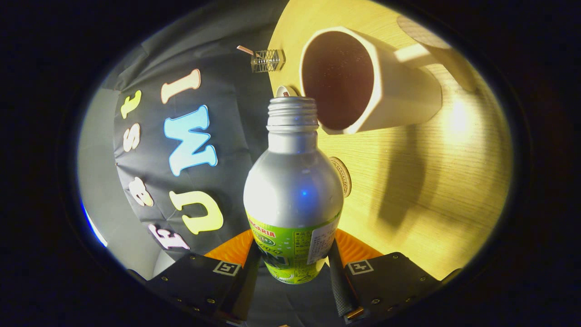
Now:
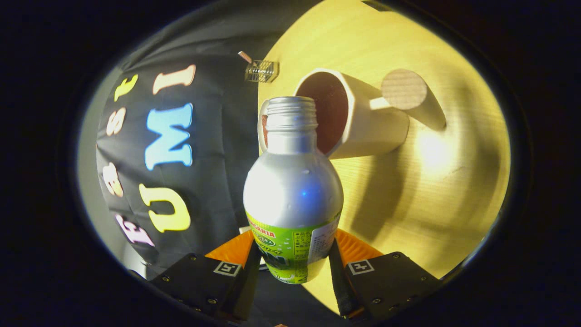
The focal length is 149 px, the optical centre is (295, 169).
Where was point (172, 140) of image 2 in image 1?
[194, 143]
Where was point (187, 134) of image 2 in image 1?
[207, 135]
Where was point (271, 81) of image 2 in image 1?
[280, 69]
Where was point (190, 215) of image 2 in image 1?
[223, 214]
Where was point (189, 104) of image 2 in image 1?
[203, 106]
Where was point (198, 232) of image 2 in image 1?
[232, 230]
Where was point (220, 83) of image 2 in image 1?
[229, 80]
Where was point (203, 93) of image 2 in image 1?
[214, 93]
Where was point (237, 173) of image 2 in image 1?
hidden
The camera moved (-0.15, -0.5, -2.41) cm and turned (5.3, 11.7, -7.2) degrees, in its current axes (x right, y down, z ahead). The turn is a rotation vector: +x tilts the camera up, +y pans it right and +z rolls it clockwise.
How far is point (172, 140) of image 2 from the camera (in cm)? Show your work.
In image 1: (194, 143)
Lens distortion: too large to triangulate
Depth ≈ 55.9 cm
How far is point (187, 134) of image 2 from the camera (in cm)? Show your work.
In image 1: (207, 135)
Lens distortion: too large to triangulate
Depth ≈ 59.2 cm
